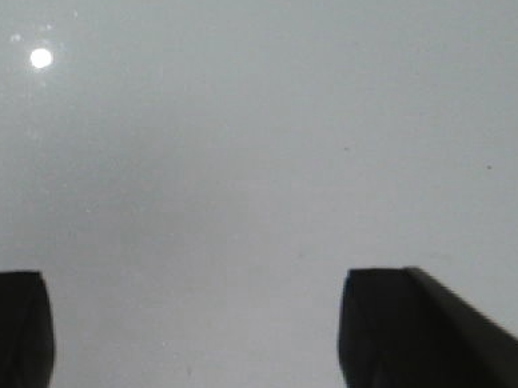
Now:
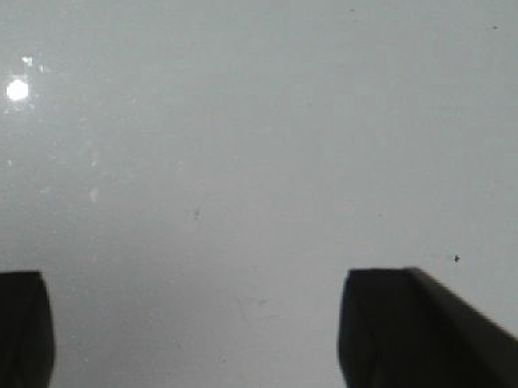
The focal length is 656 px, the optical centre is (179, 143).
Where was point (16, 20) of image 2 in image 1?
[20, 167]
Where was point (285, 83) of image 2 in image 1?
[278, 232]
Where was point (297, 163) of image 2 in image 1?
[287, 321]
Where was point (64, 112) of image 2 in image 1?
[65, 268]
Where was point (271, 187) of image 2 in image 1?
[262, 347]
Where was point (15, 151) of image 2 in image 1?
hidden
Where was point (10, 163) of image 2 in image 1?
hidden
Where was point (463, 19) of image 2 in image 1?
[460, 157]
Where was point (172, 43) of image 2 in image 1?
[170, 189]
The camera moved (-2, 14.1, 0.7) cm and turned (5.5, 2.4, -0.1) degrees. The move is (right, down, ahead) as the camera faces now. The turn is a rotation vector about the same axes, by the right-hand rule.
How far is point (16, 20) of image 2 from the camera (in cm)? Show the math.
Same point in image 1: (20, 167)
Lens distortion: small
Corrected for the turn = (20, 167) rotated by (-5.5, -2.4, 0.1) degrees = (-11, 231)
Disparity in y = 231 - 20 = 211 px
Pixels from centre = 231 - 143 = 88 px
Depth = (focal length * move down - pixels from centre * move ahead) / disparity = (656 * 14.1 - 88 * 0.7) / 211 = (9249.6 - 61.6) / 211 = 9188 / 211 = 43.5 cm
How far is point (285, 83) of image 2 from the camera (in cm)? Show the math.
Same point in image 1: (278, 232)
Lens distortion: small
Corrected for the turn = (278, 232) rotated by (-5.5, -2.4, 0.1) degrees = (251, 297)
Disparity in y = 297 - 83 = 214 px
Pixels from centre = 297 - 143 = 154 px
Depth = (focal length * move down - pixels from centre * move ahead) / disparity = (656 * 14.1 - 154 * 0.7) / 214 = (9249.6 - 107.8) / 214 = 9141.8 / 214 = 42.7 cm
